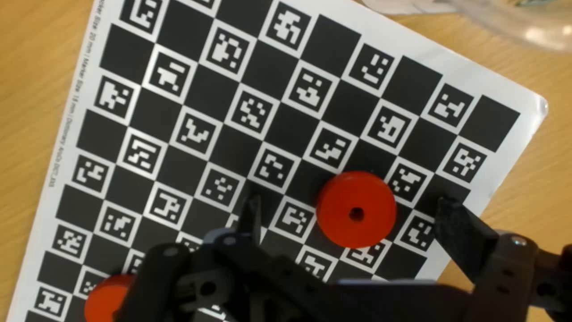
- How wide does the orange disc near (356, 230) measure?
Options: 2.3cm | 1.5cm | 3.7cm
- 3.7cm
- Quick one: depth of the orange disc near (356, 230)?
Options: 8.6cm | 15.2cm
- 15.2cm
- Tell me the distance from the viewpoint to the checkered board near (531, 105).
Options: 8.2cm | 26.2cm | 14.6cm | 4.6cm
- 14.6cm
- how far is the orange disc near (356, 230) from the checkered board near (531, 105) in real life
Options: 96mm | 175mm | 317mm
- 96mm
